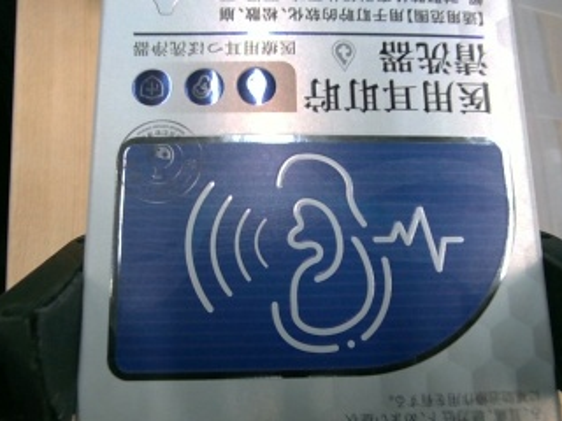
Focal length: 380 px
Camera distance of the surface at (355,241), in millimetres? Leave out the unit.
68
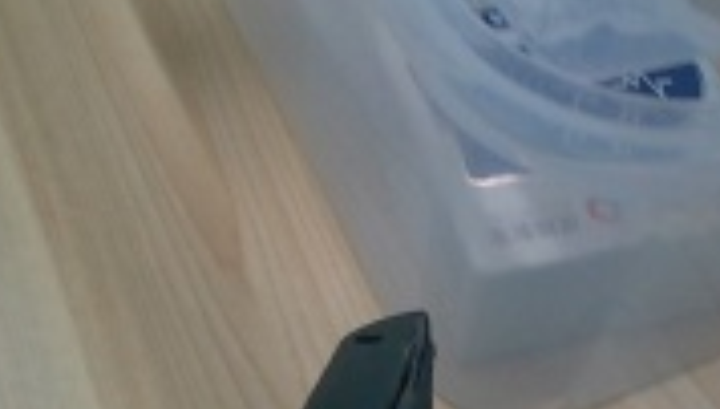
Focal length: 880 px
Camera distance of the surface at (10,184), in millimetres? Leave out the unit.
247
